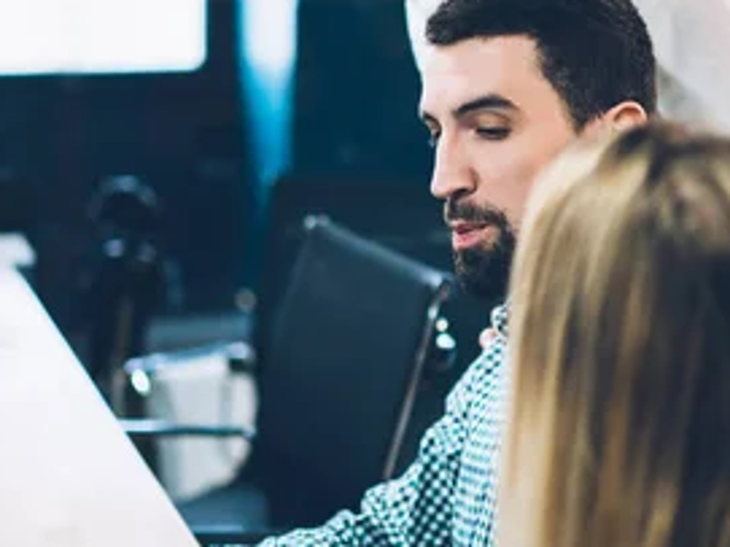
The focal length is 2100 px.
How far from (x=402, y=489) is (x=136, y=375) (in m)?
1.43

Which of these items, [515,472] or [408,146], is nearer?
[515,472]

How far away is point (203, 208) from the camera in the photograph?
17.9 feet

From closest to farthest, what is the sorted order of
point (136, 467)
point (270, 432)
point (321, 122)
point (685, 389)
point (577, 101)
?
point (685, 389), point (577, 101), point (136, 467), point (270, 432), point (321, 122)

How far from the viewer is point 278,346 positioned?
115 inches

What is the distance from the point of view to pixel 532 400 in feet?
3.95

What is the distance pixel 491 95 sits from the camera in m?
1.92

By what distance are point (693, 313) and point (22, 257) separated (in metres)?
2.85

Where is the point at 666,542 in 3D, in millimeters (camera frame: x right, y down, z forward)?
(168, 150, 1160)

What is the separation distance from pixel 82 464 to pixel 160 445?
7.47ft

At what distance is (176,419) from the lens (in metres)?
5.22

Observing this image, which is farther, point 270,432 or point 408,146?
point 408,146

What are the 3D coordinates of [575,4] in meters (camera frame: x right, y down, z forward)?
(0.20, -0.25, 1.94)

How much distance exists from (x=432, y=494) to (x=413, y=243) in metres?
1.33

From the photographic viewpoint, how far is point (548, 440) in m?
1.19

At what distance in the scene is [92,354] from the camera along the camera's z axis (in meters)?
4.32

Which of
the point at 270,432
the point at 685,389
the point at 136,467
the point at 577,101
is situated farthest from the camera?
the point at 270,432

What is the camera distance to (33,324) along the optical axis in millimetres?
3311

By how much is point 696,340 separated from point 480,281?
79 centimetres

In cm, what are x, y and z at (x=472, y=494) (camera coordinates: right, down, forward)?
(10, 21, 195)

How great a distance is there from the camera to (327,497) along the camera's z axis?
2747 mm

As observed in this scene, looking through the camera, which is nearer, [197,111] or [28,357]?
[28,357]

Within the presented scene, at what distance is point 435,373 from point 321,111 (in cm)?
243
